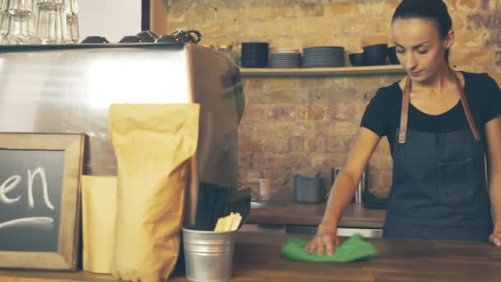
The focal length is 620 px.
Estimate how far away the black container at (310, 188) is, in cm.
330.5
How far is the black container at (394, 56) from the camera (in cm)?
328.1
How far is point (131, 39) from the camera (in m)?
1.273
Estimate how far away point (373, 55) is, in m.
3.302
